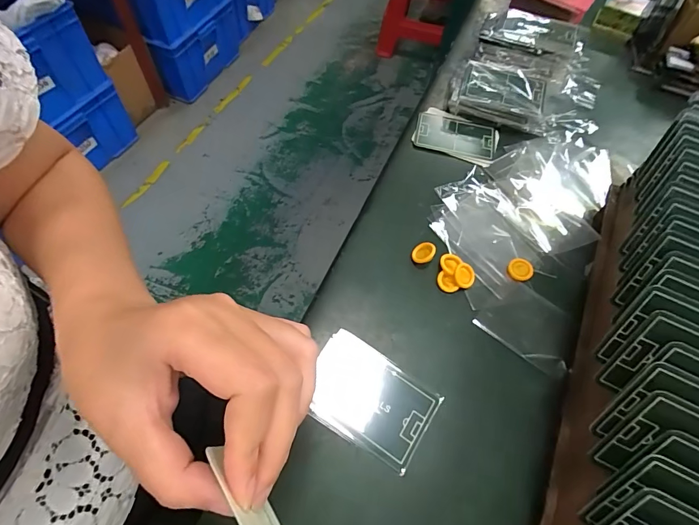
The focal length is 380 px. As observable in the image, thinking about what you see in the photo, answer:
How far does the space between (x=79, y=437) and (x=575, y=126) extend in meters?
0.549

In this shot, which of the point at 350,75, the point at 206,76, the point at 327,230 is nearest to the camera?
the point at 327,230

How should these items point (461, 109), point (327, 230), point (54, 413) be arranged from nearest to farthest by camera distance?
point (54, 413) < point (461, 109) < point (327, 230)

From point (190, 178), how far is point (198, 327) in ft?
4.274

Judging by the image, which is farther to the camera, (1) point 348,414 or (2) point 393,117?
(2) point 393,117

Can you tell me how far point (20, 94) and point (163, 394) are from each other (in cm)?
18.2

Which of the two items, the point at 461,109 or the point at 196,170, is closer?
the point at 461,109

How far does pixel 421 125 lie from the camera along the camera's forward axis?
0.405 m

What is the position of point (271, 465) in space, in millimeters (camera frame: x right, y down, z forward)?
(-32, 82, 152)

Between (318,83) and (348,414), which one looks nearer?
(348,414)

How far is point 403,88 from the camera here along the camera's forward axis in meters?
1.657

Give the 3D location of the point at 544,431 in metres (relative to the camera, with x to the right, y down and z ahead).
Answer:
(0.133, 0.116, 0.257)

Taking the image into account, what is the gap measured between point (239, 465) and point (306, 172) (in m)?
1.276

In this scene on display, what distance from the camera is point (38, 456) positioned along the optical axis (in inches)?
10.42

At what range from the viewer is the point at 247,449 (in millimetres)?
140

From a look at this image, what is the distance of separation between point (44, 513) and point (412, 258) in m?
0.328

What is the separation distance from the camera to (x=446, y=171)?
1.223ft

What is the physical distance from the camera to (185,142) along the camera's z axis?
1.392 metres

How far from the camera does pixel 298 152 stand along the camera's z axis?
1.406 meters

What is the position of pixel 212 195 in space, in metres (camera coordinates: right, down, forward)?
(-0.465, -0.226, 1.277)

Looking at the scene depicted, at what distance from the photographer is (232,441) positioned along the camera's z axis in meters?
0.138

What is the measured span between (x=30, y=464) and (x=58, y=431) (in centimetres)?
2.4

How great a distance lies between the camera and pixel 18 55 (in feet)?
0.672
